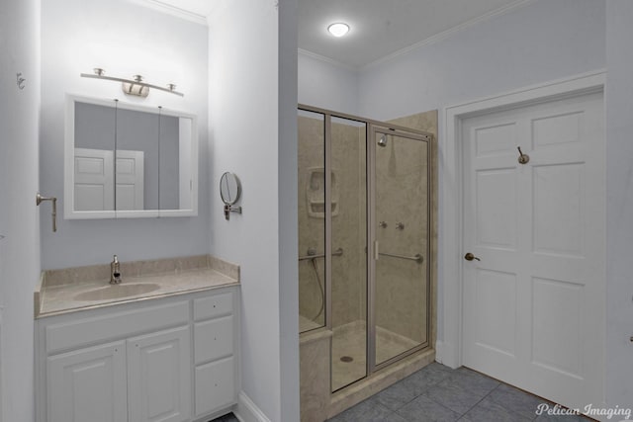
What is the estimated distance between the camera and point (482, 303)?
260 centimetres

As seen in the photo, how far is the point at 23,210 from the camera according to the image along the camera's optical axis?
3.86 ft

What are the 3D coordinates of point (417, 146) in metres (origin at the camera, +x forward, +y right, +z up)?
(2.72, 0.83, 0.53)

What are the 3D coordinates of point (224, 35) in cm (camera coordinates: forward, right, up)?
(224, -63, 119)

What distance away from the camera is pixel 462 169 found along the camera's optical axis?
105 inches

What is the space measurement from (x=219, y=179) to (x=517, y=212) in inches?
84.9

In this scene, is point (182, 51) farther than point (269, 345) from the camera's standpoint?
Yes

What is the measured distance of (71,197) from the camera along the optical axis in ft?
6.36

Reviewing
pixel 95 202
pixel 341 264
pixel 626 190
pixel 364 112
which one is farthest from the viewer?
pixel 364 112

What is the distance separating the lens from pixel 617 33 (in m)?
1.47

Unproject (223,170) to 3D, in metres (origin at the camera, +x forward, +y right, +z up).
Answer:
(2.28, -0.64, 0.28)

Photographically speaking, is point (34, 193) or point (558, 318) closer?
point (34, 193)

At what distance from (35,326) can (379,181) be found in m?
2.13

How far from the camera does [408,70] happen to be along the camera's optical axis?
297 centimetres

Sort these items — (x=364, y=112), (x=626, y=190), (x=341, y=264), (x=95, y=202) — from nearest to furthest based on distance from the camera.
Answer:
(x=626, y=190) < (x=95, y=202) < (x=341, y=264) < (x=364, y=112)

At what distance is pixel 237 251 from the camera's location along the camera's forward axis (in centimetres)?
211

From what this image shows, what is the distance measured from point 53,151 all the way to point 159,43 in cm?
99

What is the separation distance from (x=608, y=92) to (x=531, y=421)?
6.20 ft

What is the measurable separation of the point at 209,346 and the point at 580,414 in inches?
92.2

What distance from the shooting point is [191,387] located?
189 centimetres

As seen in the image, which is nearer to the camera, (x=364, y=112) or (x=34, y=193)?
(x=34, y=193)

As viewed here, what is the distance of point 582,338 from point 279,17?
263 centimetres

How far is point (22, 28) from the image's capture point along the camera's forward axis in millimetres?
1150
